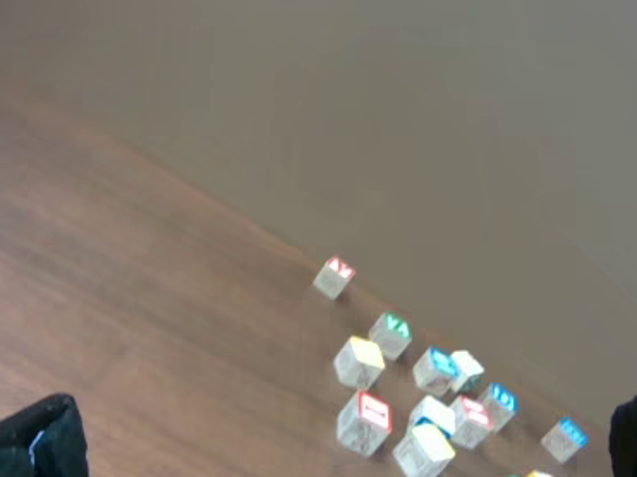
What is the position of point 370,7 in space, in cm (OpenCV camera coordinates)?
(5.2, -23.3, 55.3)

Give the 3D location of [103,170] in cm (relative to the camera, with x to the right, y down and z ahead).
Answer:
(-21.2, -6.8, 56.9)

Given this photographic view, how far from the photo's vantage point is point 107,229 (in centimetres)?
48.7

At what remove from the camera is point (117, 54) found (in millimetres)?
605

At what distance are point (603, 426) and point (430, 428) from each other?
1.248 ft

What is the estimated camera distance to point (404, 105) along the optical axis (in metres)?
0.583

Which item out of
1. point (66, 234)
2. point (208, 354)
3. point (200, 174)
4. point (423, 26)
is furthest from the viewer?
point (200, 174)

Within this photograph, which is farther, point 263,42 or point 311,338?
point 263,42

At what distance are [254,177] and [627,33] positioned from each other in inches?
16.38

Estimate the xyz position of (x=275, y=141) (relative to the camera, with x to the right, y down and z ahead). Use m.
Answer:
(-0.046, -0.107, 0.616)

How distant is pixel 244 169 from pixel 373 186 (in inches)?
5.73

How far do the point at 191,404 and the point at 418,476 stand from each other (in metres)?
0.182

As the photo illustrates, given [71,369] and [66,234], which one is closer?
[71,369]

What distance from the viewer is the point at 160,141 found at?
2.081ft

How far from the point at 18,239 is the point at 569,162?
20.48 inches

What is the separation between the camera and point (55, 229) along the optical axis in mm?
451

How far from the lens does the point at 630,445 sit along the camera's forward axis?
3.54 inches

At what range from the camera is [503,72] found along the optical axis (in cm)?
55.7

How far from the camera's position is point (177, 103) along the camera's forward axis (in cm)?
61.6

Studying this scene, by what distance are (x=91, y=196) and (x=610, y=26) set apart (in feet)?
1.716

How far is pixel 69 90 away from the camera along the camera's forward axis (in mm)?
628

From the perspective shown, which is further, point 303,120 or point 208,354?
point 303,120

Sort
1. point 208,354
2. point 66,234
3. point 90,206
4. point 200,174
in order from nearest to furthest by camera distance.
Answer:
1. point 208,354
2. point 66,234
3. point 90,206
4. point 200,174
